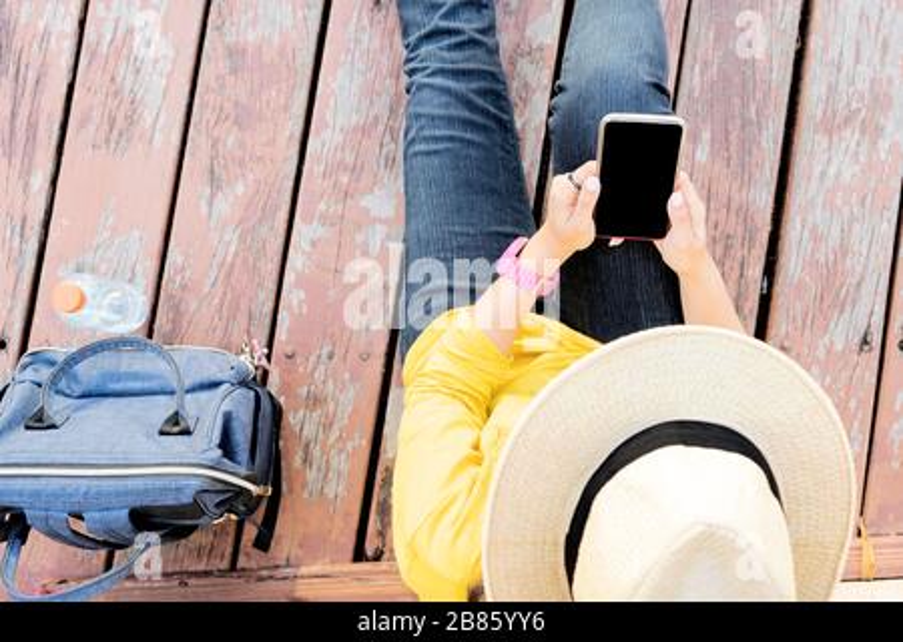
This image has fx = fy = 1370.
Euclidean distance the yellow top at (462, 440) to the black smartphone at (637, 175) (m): 0.4
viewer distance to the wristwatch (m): 1.7
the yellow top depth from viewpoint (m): 1.5
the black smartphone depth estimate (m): 1.6
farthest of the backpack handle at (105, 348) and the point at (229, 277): point at (229, 277)
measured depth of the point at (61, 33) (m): 2.0
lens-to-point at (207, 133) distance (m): 2.0
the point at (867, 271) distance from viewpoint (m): 2.0
